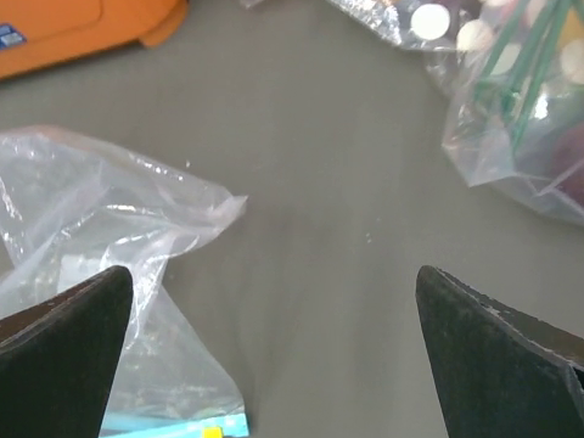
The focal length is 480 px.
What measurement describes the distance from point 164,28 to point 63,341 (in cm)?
45.8

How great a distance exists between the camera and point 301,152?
421mm

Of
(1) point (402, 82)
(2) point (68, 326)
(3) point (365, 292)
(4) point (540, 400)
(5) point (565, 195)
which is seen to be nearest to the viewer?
(4) point (540, 400)

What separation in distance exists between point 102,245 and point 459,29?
1.024 ft

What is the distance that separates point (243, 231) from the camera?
0.41 meters

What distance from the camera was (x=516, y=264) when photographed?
1.143 feet

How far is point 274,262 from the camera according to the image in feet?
1.29

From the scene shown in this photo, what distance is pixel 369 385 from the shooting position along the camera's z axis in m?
0.34

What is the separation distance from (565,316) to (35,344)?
340 mm

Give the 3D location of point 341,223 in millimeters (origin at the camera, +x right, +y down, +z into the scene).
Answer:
(40, 3, 391)

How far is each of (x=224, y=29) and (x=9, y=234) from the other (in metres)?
0.29

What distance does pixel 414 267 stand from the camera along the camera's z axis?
0.36m

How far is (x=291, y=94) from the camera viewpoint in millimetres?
443

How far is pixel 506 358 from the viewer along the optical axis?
0.09 m

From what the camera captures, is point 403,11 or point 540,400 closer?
point 540,400

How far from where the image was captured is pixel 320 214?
0.40 meters

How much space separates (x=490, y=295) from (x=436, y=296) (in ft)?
0.79

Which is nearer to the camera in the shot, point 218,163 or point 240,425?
point 240,425

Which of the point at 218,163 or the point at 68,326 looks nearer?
the point at 68,326

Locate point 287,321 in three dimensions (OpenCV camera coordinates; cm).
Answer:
(-0.3, 8.0, 37.4)

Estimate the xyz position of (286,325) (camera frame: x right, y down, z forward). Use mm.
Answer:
(-4, 83, 373)

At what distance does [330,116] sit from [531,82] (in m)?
0.17

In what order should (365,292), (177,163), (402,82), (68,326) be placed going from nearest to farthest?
1. (68,326)
2. (365,292)
3. (402,82)
4. (177,163)
